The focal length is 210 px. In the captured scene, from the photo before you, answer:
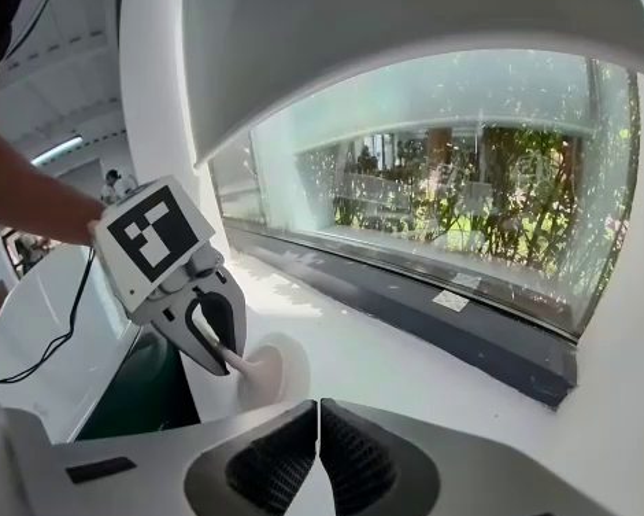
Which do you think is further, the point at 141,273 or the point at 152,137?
the point at 152,137

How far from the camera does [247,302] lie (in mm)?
407

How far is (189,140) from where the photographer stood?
509 millimetres

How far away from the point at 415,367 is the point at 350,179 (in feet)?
1.536

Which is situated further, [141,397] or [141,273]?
[141,397]

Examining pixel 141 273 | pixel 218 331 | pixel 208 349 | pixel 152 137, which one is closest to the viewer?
pixel 141 273

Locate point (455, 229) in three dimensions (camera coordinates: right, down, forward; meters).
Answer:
(0.253, -0.060, 0.362)

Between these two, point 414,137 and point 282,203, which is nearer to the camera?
point 414,137

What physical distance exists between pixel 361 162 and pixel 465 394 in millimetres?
503

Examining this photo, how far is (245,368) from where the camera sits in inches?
7.76

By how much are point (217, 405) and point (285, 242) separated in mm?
468

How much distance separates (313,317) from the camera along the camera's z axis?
13.19 inches

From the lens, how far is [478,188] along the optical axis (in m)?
0.315

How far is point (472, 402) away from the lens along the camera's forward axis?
0.159m

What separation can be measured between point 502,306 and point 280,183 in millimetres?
761

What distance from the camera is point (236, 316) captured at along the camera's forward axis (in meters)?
0.213

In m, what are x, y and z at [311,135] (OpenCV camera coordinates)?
(-0.028, -0.362, 0.583)

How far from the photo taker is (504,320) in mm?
207

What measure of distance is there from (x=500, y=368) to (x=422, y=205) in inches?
12.94

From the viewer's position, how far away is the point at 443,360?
219 millimetres

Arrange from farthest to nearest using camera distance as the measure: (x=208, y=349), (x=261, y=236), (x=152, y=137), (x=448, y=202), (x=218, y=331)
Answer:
(x=261, y=236)
(x=152, y=137)
(x=448, y=202)
(x=218, y=331)
(x=208, y=349)

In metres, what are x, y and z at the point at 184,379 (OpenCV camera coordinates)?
(-0.217, 0.182, 0.250)

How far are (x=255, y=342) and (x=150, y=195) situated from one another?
24.8 cm
